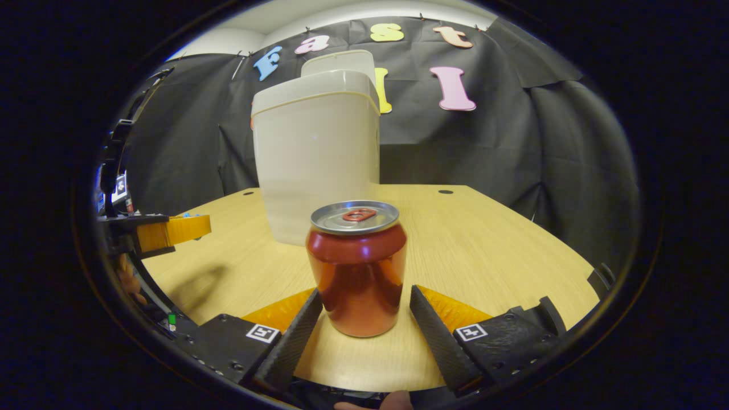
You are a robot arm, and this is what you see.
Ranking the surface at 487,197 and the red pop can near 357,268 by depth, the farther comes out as the surface at 487,197.
